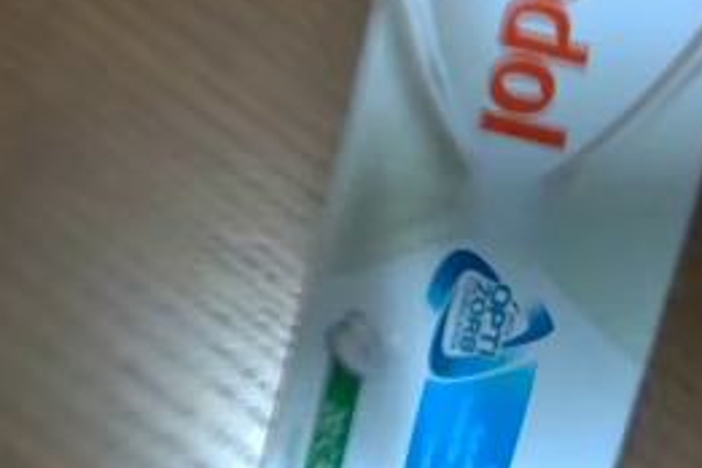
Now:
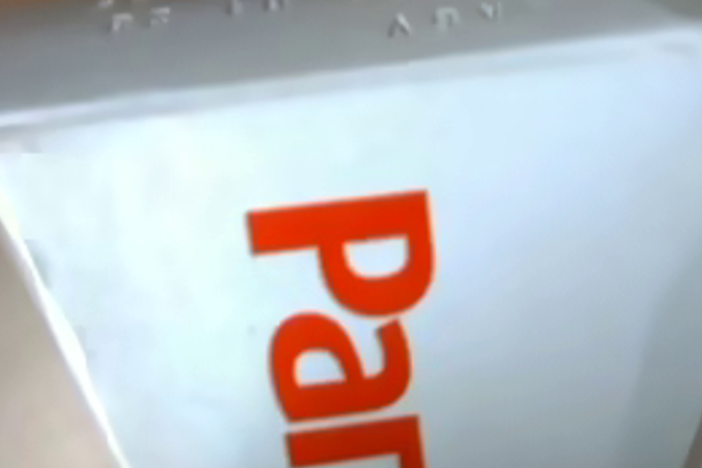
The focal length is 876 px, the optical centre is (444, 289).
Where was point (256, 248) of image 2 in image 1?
moved
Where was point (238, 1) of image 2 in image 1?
out of view
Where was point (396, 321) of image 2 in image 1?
moved
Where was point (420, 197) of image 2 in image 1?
moved
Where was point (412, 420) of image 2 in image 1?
moved
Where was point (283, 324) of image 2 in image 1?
moved
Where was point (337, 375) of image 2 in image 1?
moved
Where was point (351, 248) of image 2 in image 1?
moved
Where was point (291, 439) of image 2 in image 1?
moved
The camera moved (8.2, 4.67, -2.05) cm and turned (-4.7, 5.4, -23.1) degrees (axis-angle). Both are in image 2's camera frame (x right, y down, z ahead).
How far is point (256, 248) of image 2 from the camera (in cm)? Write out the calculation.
Match in image 1: it moved, so can't triangulate
Depth ≈ 5.6 cm
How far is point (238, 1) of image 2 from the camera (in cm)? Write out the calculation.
Match in image 1: out of view, so can't triangulate
Depth ≈ 6.4 cm
